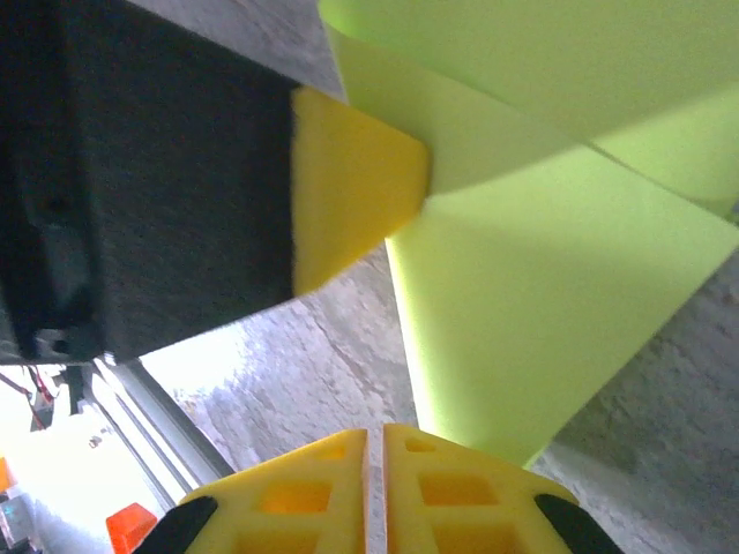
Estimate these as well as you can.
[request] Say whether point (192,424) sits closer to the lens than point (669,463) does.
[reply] nope
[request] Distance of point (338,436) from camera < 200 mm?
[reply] yep
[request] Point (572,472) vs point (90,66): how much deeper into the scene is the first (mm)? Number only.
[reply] 35
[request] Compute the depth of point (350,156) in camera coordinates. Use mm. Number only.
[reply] 77
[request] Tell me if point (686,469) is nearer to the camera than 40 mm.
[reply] nope
